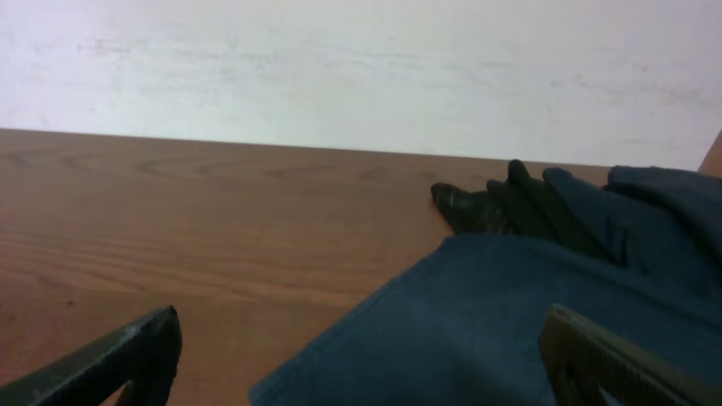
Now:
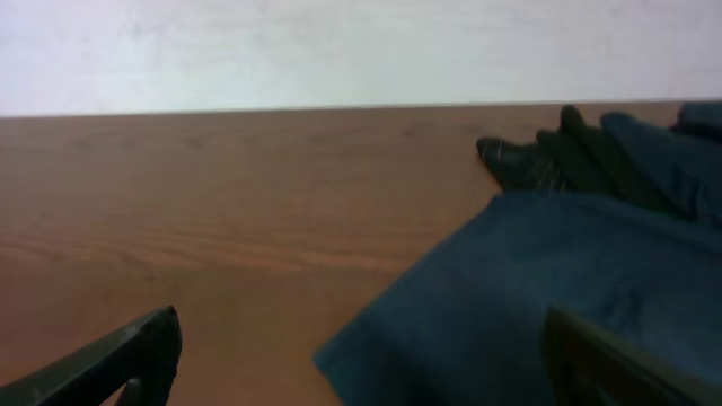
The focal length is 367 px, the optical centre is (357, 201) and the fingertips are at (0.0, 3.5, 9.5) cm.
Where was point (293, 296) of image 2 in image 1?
[234, 327]
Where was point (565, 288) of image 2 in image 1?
[510, 327]
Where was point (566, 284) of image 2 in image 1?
[512, 324]
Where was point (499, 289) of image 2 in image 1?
[447, 326]
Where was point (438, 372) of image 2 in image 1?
out of view
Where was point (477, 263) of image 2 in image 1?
[428, 300]
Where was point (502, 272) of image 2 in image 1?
[452, 310]
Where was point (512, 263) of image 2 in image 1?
[462, 301]
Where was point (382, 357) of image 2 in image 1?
[324, 393]
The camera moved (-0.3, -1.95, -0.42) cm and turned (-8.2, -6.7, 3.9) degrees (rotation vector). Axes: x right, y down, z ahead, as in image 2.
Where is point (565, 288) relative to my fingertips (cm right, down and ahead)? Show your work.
Match in image 1: (510, 327)
Lens distortion: small
Corrected for the turn = (510, 327) rotated by (8.2, 6.7, -3.9) degrees = (563, 264)
Parallax in y = 264 - 288 = -24 px
Pixels from centre = 264 - 201 = 63 px
Depth = (focal length * move down - pixels from centre * move ahead) / parallax = (367 * (-1.95) - 63 * (-0.42)) / (-24) = (-715.65 - (-26.46)) / (-24) = -689.19 / (-24) = 28.7 cm
Right of the camera: about 16.4 cm
Down from the camera: about 6.9 cm
From the fingertips = (right, down, depth) - fingertips = (16.4, 6.9, 28.7) - (0.0, 3.5, 9.5) = (16.4, 3.4, 19.2) cm
Is that point where the fingertips would close? no
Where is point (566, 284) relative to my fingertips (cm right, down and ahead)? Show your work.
Match in image 1: (512, 324)
Lens distortion: small
Corrected for the turn = (512, 324) rotated by (8.2, 6.7, -3.9) degrees = (565, 261)
Parallax in y = 261 - 284 = -23 px
Pixels from centre = 261 - 201 = 60 px
Depth = (focal length * move down - pixels from centre * move ahead) / parallax = (367 * (-1.95) - 60 * (-0.42)) / (-23) = (-715.65 - (-25.2)) / (-23) = -690.45 / (-23) = 30.0 cm
Right of the camera: about 17.3 cm
Down from the camera: about 6.9 cm
From the fingertips = (right, down, depth) - fingertips = (17.3, 6.9, 30.0) - (0.0, 3.5, 9.5) = (17.3, 3.4, 20.5) cm
Is that point where the fingertips would close? no
